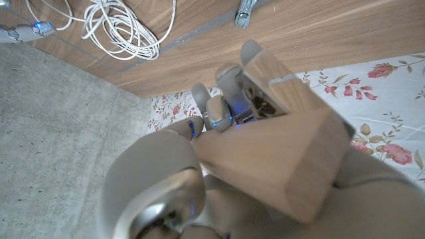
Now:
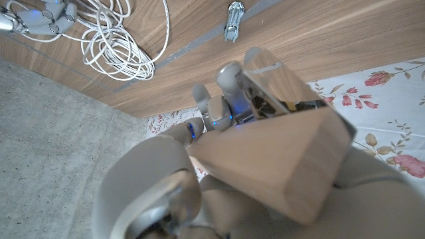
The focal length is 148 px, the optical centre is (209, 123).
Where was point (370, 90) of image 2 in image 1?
[372, 82]
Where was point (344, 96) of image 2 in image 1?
[347, 87]
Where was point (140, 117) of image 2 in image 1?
[144, 97]
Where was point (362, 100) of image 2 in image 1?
[362, 91]
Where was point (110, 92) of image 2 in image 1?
[115, 72]
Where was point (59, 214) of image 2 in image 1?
[74, 184]
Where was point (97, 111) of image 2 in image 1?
[102, 90]
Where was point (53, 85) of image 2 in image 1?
[57, 62]
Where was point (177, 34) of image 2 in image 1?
[187, 17]
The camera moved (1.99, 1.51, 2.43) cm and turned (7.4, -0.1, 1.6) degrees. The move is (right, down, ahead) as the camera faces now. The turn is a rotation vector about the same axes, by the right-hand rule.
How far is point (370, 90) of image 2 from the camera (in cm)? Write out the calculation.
Same point in image 1: (372, 82)
Lens distortion: small
With the camera's turn undone = (372, 82) rotated by (-7.4, 0.1, -1.6) degrees = (367, 98)
Disparity in y = 98 - 90 = 8 px, too small to triangulate
Depth by eye ~ 35.1 cm
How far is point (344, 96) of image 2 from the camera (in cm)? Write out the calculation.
Same point in image 1: (347, 87)
Lens distortion: small
With the camera's turn undone = (347, 87) rotated by (-7.4, 0.1, -1.6) degrees = (343, 103)
Disparity in y = 103 - 96 = 7 px, too small to triangulate
Depth by eye ~ 37.8 cm
